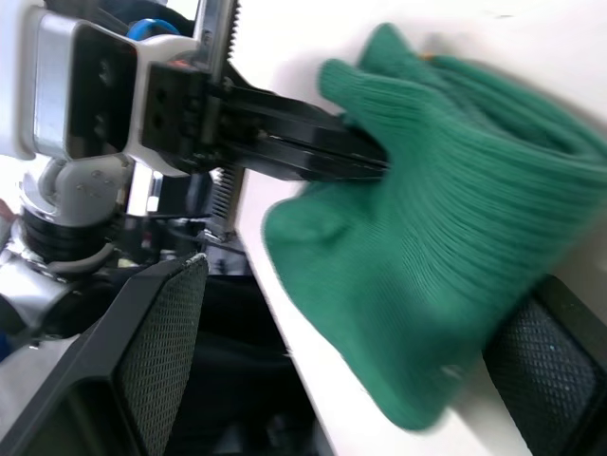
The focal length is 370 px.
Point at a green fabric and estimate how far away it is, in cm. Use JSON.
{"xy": [405, 266], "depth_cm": 9.1}
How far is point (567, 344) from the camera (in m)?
0.061
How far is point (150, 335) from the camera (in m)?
0.066
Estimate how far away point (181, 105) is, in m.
0.143
